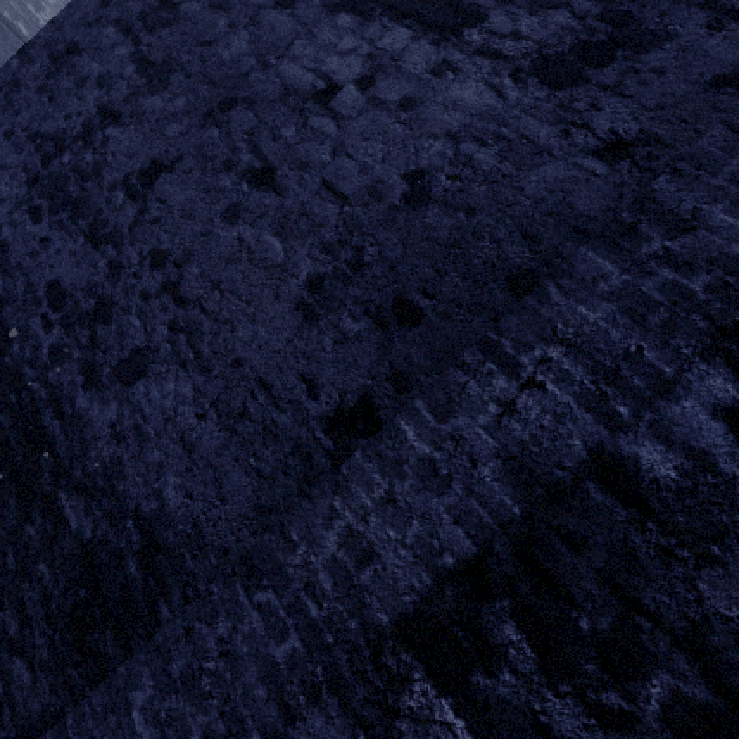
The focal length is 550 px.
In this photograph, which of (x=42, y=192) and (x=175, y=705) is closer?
(x=175, y=705)

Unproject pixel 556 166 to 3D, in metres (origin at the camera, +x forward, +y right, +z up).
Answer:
(2.62, 0.88, 0.96)

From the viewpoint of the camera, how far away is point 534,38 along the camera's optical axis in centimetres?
295

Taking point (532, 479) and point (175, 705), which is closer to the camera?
point (532, 479)

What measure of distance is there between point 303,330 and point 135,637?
1651mm

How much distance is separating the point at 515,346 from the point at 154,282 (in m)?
2.48

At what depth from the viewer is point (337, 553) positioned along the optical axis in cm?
158

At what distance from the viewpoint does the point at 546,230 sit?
99.6 inches

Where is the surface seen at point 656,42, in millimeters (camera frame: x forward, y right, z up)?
(2666, 1365, 1559)

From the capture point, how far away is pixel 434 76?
3.11m

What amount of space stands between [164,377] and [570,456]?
7.54 feet

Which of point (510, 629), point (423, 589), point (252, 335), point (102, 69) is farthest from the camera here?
point (102, 69)

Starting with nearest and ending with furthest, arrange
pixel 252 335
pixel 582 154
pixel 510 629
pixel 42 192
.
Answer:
pixel 510 629 → pixel 582 154 → pixel 252 335 → pixel 42 192

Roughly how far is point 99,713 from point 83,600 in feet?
4.09

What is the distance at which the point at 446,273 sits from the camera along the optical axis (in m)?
2.63

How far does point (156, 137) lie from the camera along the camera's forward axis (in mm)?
3864

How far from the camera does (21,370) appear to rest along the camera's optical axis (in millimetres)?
3485

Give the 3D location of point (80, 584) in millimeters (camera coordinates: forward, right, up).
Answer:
(2755, -1465, -1087)

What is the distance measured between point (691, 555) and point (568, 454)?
34 centimetres

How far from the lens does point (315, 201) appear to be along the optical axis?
3091 millimetres

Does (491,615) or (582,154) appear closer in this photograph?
(491,615)

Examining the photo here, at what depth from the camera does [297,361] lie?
2758 millimetres

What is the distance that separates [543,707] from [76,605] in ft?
7.84
